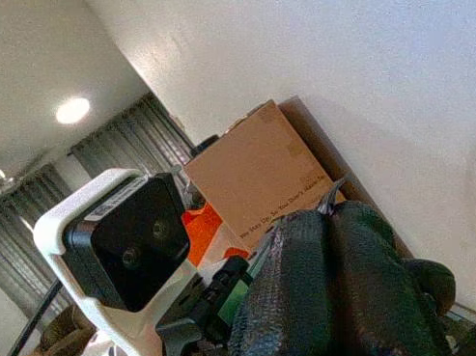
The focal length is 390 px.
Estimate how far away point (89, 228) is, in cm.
13.5
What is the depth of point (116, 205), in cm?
14.4
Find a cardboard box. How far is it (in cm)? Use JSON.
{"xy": [258, 175], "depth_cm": 63.7}
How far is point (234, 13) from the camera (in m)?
0.653
